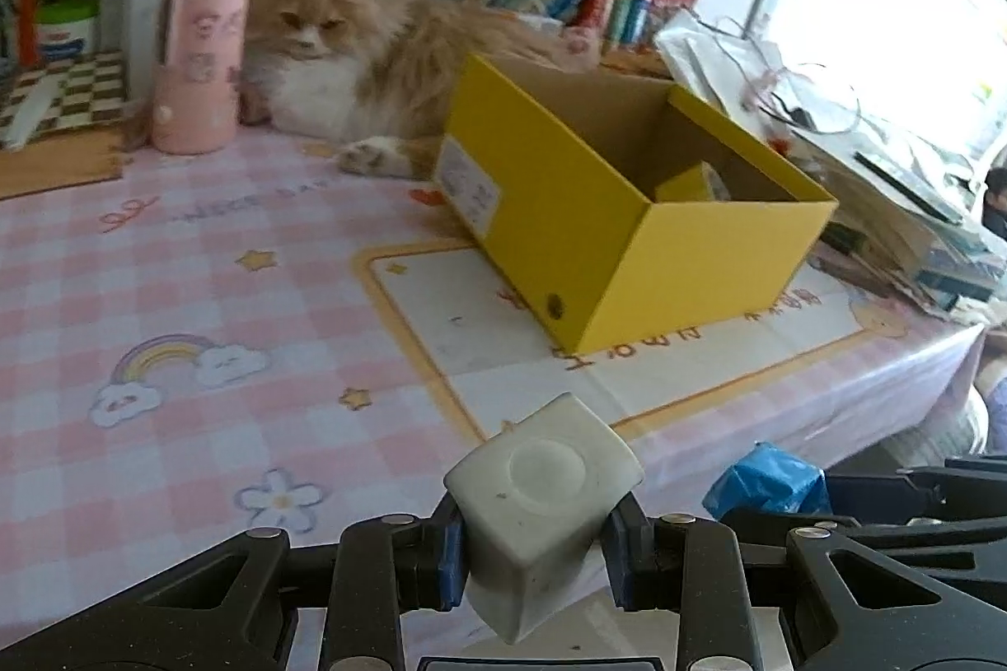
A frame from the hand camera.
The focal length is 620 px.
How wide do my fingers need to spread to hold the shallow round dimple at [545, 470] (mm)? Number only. 15
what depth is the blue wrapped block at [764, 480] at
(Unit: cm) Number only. 19.7
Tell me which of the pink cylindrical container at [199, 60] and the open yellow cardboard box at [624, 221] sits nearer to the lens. open yellow cardboard box
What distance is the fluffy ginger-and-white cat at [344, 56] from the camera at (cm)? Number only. 53.6
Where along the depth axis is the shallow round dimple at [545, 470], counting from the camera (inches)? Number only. 4.8
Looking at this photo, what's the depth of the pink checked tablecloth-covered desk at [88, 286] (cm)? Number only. 30.8
